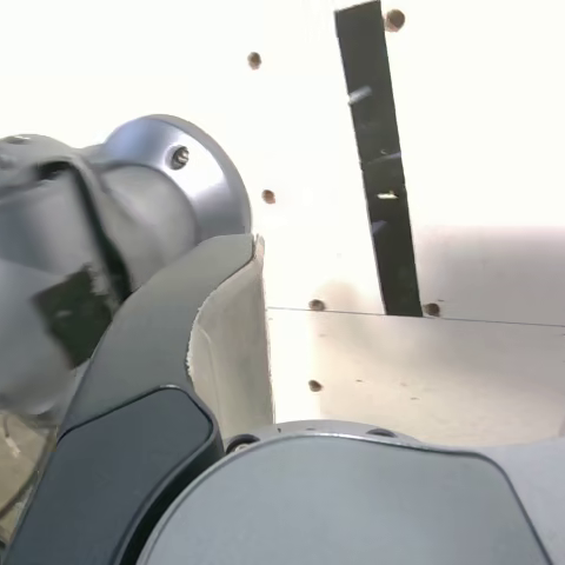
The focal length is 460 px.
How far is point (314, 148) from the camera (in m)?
0.221
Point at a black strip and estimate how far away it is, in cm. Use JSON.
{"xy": [381, 165], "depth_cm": 21.0}
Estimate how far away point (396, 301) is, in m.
0.245
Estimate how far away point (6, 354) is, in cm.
17.0
